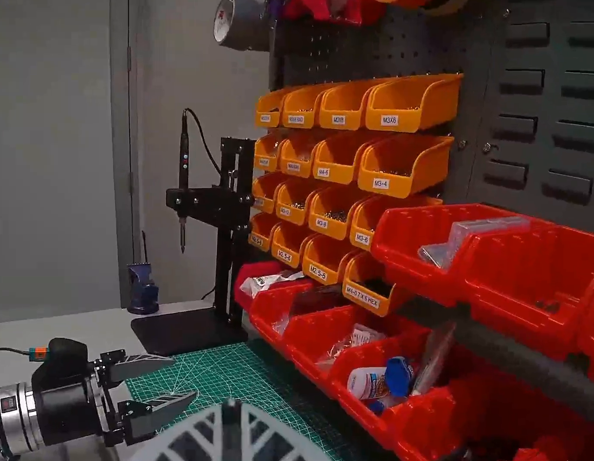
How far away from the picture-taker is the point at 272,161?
0.78 m

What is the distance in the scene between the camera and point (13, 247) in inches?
78.65

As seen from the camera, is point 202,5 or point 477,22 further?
point 202,5

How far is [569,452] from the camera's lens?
347 millimetres

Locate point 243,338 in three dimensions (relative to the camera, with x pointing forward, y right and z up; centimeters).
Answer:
(78.7, -9.7, -20.3)

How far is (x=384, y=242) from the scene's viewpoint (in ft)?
1.47

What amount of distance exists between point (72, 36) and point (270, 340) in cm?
206.0

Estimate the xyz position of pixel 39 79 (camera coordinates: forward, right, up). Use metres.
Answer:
(1.914, -1.231, 0.771)

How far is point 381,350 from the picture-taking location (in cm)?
49.0

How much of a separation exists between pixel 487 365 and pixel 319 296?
9.03 inches

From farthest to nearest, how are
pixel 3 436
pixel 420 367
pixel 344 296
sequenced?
pixel 344 296 > pixel 420 367 > pixel 3 436

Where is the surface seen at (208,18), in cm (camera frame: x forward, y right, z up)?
(140.7, -28.2, 70.6)

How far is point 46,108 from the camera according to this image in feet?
6.44

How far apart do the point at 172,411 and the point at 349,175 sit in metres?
0.38

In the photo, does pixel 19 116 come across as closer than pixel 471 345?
No

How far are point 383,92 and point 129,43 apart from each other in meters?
1.99

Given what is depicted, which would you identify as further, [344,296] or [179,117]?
[179,117]

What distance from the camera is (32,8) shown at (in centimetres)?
182.9

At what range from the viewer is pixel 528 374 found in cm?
46.4

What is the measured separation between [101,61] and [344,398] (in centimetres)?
218.0

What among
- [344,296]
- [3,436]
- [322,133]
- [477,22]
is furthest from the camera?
[322,133]

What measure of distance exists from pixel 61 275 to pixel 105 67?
3.705 ft

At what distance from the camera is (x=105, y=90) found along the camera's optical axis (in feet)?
6.89
